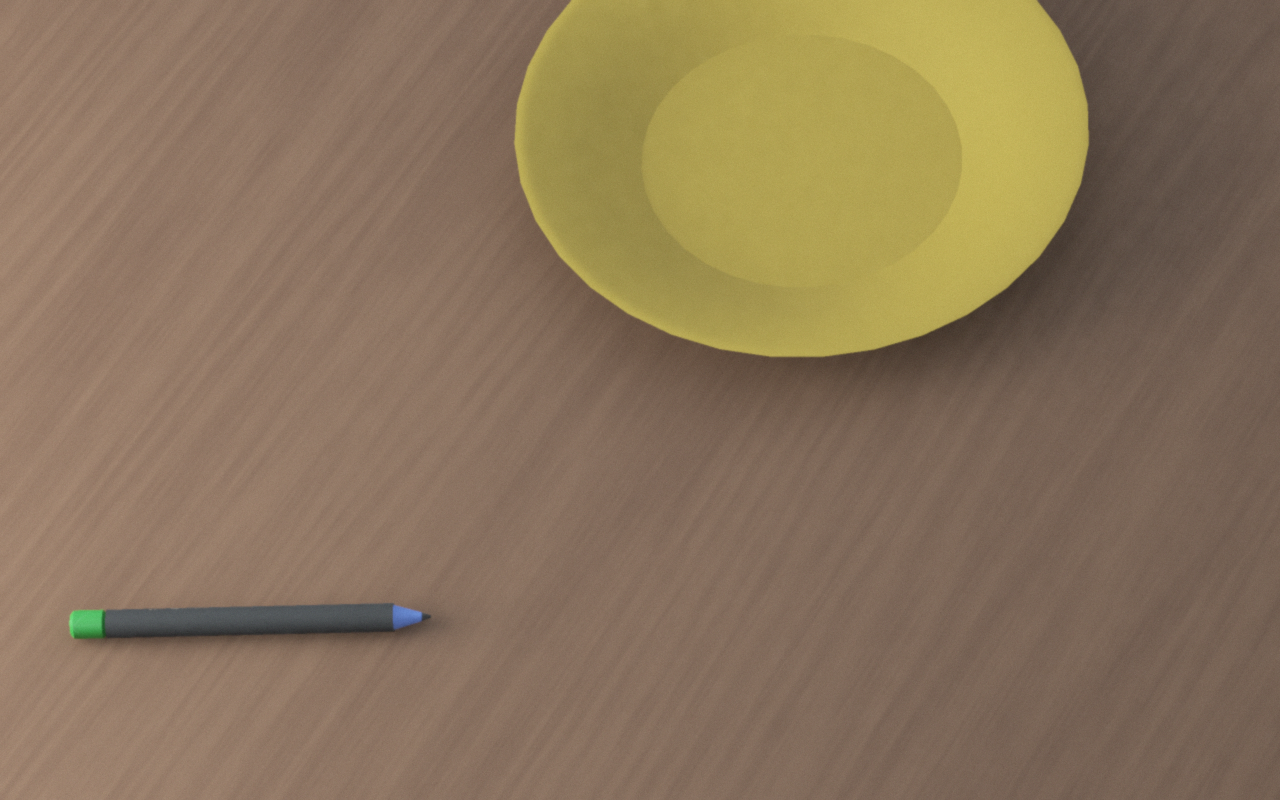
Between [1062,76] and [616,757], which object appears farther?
[1062,76]

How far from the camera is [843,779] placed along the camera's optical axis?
1.270m

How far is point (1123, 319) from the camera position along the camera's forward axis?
135.6 centimetres

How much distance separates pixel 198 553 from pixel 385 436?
6.5cm

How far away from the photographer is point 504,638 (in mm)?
1301

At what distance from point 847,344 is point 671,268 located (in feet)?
0.211

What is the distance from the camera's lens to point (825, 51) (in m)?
1.414

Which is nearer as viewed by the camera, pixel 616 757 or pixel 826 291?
pixel 616 757

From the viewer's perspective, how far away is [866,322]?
4.396ft

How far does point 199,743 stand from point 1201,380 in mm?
308

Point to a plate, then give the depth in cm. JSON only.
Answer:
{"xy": [801, 161], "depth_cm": 138.9}

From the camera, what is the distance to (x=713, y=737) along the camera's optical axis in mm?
1279

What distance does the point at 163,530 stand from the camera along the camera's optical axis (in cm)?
132.7

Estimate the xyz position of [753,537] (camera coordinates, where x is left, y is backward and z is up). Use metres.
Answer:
(-0.032, -1.317, -0.039)

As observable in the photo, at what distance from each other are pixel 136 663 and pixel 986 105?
309 mm

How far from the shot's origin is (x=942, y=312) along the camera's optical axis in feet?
4.381

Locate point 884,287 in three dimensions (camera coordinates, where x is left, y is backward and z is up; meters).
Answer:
(-0.072, -1.356, 0.033)
